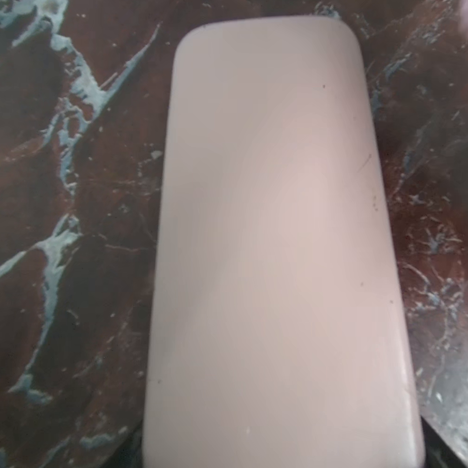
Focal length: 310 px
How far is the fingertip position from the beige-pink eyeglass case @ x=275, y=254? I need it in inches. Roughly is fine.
2 in
